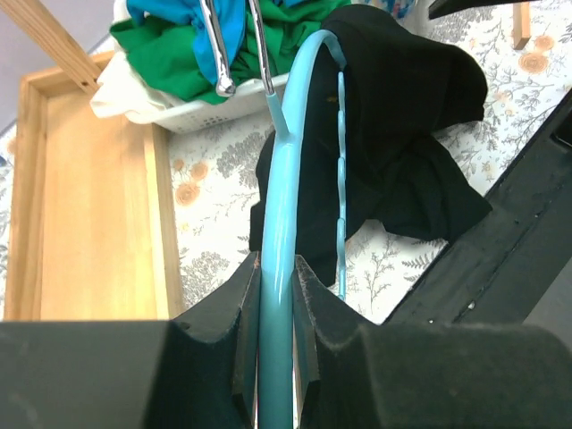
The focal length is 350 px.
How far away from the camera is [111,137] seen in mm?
594

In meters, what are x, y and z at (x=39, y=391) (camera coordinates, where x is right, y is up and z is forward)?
(-0.021, -0.015, 0.030)

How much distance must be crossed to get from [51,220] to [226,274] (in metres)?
0.312

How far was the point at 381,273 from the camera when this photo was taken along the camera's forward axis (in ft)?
1.528

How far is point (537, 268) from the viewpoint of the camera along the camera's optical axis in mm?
439

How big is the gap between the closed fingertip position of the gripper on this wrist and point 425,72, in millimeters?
281

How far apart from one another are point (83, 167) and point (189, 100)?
0.248 m

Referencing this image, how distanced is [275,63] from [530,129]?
1.226 feet

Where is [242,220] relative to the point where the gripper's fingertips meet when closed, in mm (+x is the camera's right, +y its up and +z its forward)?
(-52, 14, 369)

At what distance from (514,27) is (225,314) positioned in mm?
681

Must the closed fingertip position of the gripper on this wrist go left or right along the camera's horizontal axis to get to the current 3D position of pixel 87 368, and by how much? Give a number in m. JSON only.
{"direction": "left", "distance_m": 0.016}

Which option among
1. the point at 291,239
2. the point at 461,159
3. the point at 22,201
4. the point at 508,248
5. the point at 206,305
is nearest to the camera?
the point at 206,305

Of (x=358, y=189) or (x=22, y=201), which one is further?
(x=22, y=201)

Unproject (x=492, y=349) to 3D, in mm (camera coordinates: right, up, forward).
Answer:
(20, -12, 32)

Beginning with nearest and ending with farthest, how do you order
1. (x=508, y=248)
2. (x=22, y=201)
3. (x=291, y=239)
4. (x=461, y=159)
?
(x=291, y=239), (x=508, y=248), (x=461, y=159), (x=22, y=201)

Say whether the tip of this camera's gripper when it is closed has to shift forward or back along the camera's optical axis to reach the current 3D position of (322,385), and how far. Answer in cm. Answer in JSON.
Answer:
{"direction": "back", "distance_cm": 9.3}

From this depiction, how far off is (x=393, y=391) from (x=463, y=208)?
0.458 meters

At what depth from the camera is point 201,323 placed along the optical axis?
0.243ft

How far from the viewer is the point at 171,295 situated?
0.459 meters

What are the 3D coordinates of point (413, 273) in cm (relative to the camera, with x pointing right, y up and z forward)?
(17.7, -7.4, 45.9)

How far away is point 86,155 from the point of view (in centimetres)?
59.1

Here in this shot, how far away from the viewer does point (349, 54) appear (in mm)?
293

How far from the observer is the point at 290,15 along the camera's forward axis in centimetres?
43.2

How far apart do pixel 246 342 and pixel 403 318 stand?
418mm

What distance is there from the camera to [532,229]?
1.492 ft

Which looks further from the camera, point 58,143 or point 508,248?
point 58,143

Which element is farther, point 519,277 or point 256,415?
point 519,277
